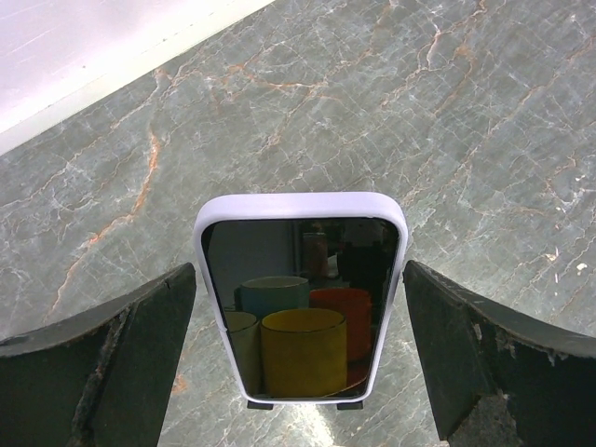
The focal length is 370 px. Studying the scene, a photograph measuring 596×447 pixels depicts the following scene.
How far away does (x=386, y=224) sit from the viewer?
121 mm

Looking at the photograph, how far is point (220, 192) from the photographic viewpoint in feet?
1.061

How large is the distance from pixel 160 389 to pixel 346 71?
30.4cm

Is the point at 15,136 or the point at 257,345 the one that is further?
the point at 15,136

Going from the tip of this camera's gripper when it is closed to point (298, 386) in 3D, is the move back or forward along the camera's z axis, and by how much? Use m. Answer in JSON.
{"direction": "forward", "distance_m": 0.056}

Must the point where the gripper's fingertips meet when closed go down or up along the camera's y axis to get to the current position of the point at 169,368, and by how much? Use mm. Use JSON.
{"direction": "down", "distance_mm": 29}

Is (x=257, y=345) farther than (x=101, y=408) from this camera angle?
Yes

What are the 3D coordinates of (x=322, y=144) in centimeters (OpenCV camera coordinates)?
(1.7, -7.2, 32.5)

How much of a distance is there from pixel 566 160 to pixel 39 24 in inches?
17.68

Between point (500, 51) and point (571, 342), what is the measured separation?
0.342 meters

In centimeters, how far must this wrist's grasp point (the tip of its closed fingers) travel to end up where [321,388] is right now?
9.5

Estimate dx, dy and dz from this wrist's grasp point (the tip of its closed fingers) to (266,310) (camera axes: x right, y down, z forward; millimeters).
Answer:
(-14, 17, 4)

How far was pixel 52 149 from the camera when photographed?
0.336 metres

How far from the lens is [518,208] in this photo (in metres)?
0.310

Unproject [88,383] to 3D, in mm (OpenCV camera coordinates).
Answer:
(-45, 33, 76)

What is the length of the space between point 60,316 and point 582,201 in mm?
462

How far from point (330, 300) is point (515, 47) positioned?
320 millimetres

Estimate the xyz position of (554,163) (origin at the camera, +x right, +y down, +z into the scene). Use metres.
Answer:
(0.218, -0.054, 0.313)

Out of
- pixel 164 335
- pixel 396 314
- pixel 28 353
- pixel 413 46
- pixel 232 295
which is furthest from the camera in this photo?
pixel 413 46

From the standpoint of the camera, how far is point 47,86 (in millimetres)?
335

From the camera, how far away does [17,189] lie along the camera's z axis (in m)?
0.333

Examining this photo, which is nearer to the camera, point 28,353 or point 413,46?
point 28,353

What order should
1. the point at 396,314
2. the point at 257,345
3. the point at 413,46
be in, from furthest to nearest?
1. the point at 413,46
2. the point at 396,314
3. the point at 257,345

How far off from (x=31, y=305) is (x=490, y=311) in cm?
36.9

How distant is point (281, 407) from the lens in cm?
29.8

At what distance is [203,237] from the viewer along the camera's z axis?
12.3cm

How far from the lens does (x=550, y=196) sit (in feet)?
1.017
